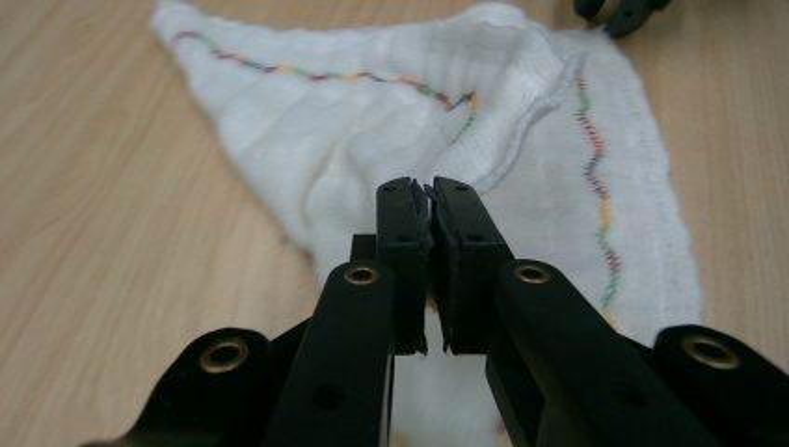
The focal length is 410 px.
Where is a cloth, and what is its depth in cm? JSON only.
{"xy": [486, 101], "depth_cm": 18.4}
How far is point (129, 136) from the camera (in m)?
0.213
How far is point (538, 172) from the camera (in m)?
0.175
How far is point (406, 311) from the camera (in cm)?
8.6
